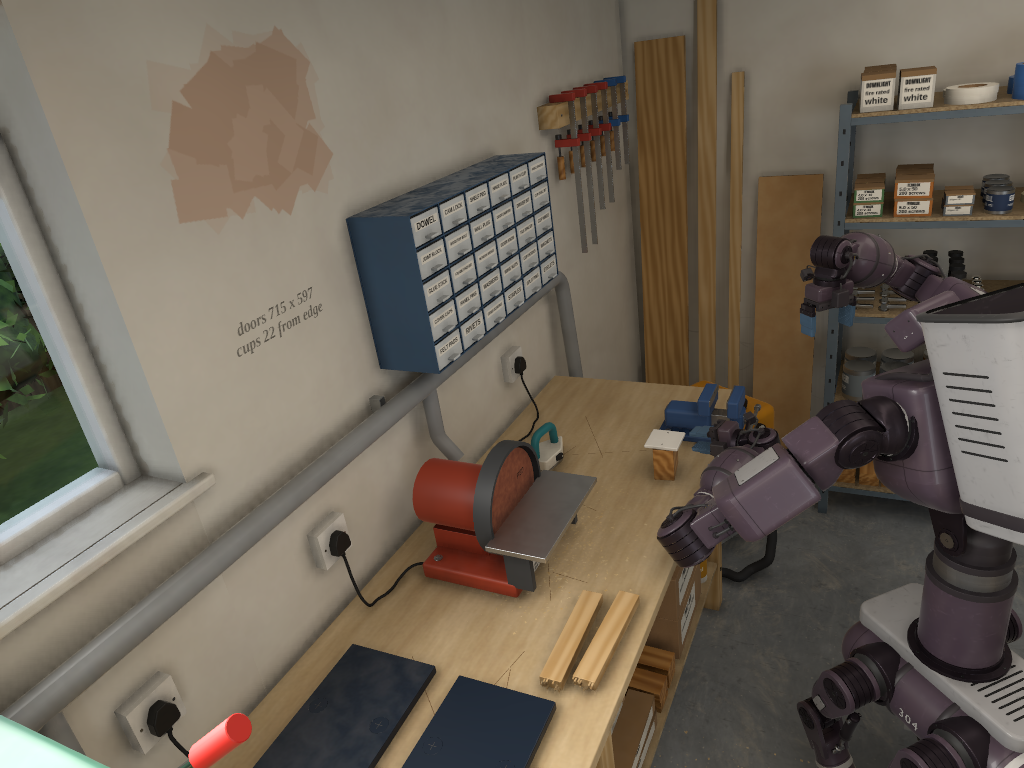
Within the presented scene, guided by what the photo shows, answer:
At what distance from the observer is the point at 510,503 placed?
1.601 meters

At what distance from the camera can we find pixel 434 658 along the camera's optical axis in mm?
1434

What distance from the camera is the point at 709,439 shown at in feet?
6.558

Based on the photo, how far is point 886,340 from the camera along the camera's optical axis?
2.998 m

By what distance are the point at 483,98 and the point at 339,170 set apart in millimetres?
665

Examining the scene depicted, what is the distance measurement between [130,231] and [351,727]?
2.978ft

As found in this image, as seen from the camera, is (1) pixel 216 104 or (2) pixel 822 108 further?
(2) pixel 822 108

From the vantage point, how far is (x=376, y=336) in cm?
164.5

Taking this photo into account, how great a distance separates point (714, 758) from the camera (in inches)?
82.07

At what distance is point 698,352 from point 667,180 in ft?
2.668

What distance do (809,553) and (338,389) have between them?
6.752 ft

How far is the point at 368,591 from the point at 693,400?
1.148m

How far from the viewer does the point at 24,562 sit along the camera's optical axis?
3.536 ft

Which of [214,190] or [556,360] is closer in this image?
[214,190]

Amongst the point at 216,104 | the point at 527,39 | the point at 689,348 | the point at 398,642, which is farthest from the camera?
the point at 689,348

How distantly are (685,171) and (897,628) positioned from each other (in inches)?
77.08

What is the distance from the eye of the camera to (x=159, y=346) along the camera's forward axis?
3.811 ft

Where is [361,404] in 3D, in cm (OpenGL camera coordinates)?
(-33.7, -4.6, -163.1)

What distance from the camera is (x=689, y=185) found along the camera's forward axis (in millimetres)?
3069

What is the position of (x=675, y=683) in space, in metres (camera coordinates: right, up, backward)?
(0.465, -0.852, -2.074)

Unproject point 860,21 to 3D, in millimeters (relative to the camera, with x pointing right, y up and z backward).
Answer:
(1226, 1275, -2563)

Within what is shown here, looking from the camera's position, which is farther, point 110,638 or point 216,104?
point 216,104

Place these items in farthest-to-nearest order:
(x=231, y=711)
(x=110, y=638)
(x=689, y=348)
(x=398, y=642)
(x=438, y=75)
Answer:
(x=689, y=348), (x=438, y=75), (x=398, y=642), (x=231, y=711), (x=110, y=638)
